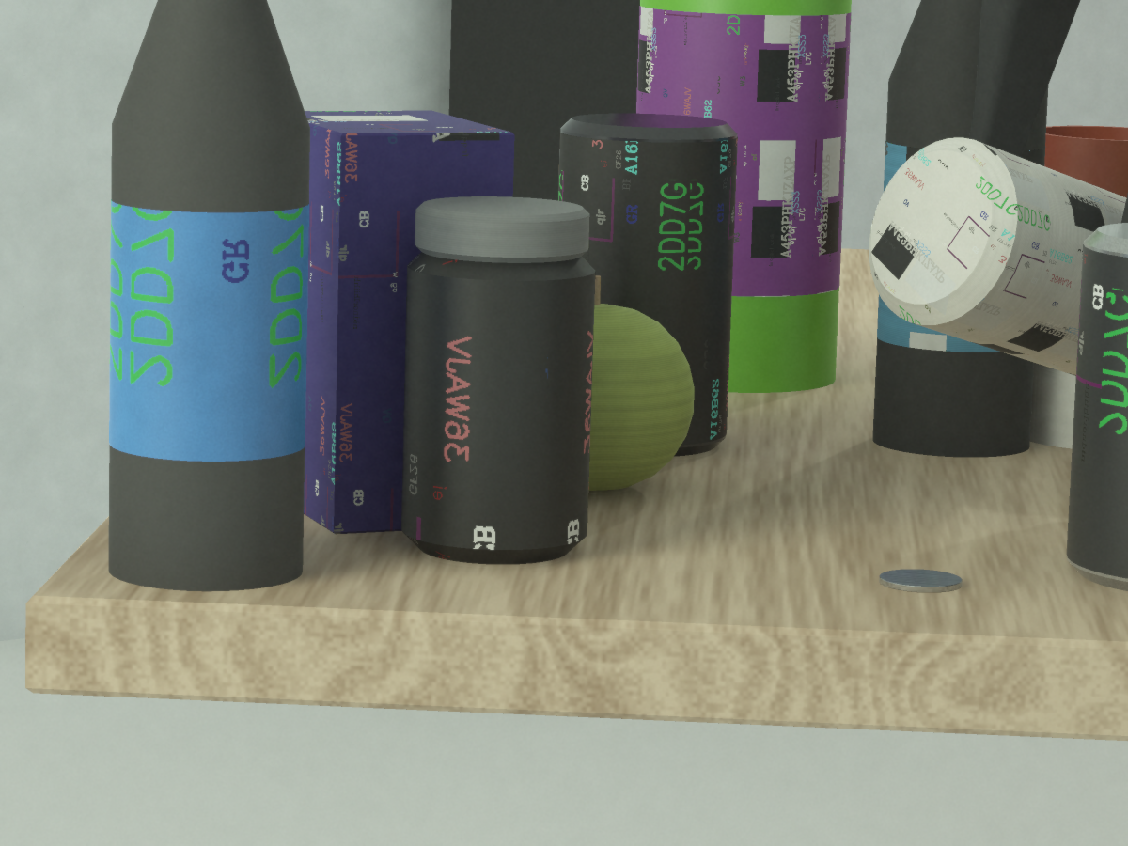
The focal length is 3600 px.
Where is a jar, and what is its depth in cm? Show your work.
Position in the image: (498, 380)
Endpoints: (492, 564), (503, 197)
Size in the image = sqrt((503 - 492)^2 + (564 - 197)^2) = 367 px
Actual size: about 11.7 cm
Depth = focal length * actual size / size in the image = 3600 * 11.7 / 367 = 114.8 cm
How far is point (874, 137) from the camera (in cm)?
464.2
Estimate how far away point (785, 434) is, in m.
1.388
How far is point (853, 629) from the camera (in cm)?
106.3
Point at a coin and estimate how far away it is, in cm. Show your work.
Position in the image: (920, 581)
Endpoints: (879, 577), (961, 583)
Size in the image = sqrt((961 - 879)^2 + (583 - 577)^2) = 82 px
Actual size: about 2.6 cm
Depth = focal length * actual size / size in the image = 3600 * 2.6 / 82 = 114.1 cm
